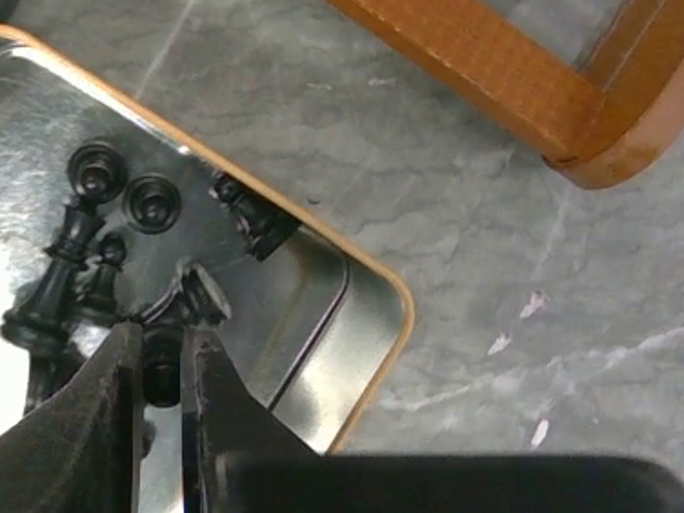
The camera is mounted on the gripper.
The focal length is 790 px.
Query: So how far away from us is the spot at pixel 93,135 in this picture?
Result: 0.198 meters
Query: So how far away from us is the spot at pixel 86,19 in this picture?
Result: 0.195 meters
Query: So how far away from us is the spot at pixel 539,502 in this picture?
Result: 0.036 meters
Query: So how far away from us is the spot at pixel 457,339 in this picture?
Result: 0.240 meters
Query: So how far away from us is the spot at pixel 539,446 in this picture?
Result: 0.254 meters
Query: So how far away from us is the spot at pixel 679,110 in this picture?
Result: 0.200 meters
